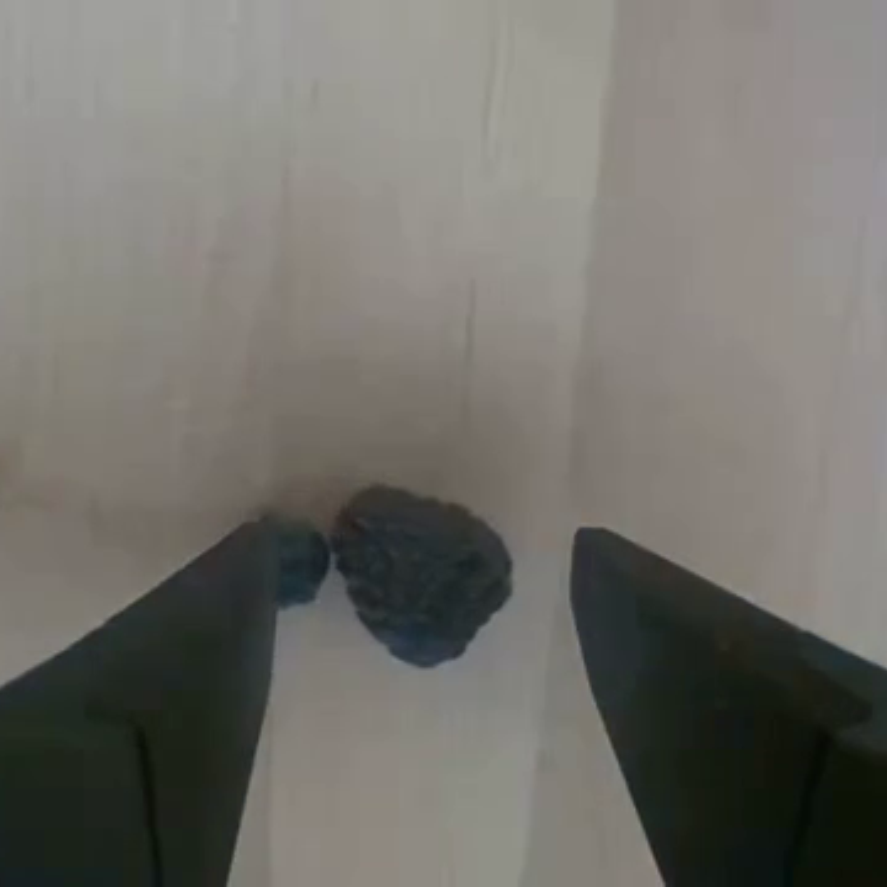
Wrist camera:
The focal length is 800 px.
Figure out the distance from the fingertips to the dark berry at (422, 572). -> 0.9 cm.
